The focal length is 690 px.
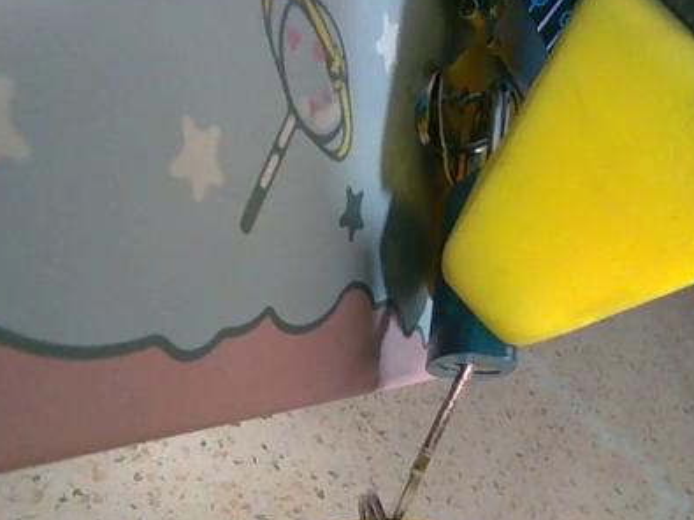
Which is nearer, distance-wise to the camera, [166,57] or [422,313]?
[166,57]

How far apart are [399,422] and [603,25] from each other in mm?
202

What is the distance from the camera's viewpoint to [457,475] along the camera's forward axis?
0.249m

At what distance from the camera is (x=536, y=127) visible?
0.074 meters

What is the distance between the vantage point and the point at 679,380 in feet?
1.368

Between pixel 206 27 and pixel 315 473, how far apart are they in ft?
0.586

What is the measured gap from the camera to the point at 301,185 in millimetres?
72

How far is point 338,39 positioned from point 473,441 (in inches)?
8.67

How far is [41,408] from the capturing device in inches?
1.83

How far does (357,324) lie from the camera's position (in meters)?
0.084

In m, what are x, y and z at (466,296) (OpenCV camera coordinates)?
(0.014, 0.004, 0.080)

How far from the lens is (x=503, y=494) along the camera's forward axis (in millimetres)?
253

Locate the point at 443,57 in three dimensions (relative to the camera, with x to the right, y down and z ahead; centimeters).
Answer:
(1.4, -3.0, 10.2)

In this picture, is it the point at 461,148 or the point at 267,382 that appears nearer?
the point at 267,382

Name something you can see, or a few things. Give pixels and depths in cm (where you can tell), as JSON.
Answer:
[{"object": "padlock", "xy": [469, 353], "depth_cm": 8.3}, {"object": "pale printed tin", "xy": [74, 157], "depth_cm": 4.8}, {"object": "key", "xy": [426, 452]}]

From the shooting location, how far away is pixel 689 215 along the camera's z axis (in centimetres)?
6.9

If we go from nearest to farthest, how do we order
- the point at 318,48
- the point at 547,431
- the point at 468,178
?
the point at 318,48
the point at 468,178
the point at 547,431
